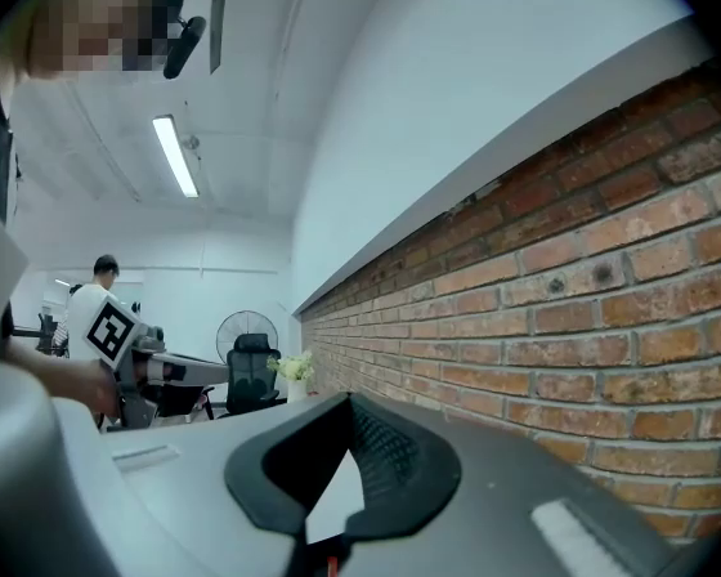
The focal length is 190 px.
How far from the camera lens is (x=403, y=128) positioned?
444 millimetres

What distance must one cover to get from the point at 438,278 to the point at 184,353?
10.852 feet

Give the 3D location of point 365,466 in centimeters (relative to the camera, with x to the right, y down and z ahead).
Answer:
(0.3, 9.5, 8.0)

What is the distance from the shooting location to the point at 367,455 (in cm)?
8.0

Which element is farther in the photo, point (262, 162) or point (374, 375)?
point (262, 162)

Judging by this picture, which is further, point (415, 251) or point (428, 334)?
point (415, 251)

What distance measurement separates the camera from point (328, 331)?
1.486 m

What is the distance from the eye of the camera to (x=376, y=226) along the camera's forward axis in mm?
572

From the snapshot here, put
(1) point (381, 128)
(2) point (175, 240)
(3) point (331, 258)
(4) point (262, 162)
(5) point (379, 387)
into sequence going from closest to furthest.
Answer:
(1) point (381, 128), (5) point (379, 387), (3) point (331, 258), (4) point (262, 162), (2) point (175, 240)

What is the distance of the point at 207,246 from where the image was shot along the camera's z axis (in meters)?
2.564

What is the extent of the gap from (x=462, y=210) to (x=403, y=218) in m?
0.156

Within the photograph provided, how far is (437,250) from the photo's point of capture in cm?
53.7

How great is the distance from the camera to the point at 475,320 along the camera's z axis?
41.3 centimetres

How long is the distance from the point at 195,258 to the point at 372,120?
10.537ft

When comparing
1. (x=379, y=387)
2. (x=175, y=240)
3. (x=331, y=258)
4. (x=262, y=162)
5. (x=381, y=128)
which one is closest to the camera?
(x=381, y=128)

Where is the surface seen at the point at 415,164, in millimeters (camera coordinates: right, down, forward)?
(131, -294, 412)

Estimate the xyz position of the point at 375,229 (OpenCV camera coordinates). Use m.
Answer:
(0.046, -0.179, 0.579)

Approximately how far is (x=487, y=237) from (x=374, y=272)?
526 millimetres

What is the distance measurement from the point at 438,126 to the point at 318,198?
119.3cm

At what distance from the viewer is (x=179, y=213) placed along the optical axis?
7.973ft

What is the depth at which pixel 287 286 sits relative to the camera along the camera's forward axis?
2958 millimetres

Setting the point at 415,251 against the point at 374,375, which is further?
the point at 374,375

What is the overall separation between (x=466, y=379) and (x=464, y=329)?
0.406 ft
